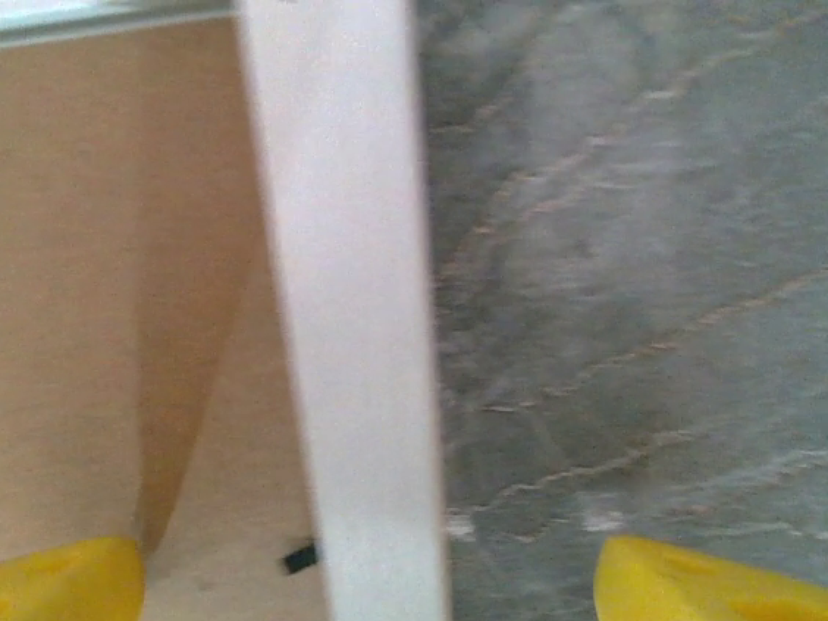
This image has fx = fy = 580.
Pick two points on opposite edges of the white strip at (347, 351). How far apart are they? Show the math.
Actual span ~ 2.4 cm
Opposite edges: (291, 357), (433, 344)
Span in the image = sqrt((433 - 291)**2 + (357 - 344)**2) = 143 px
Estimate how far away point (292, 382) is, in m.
0.10
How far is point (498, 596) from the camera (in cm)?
11.6
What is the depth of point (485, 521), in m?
0.11
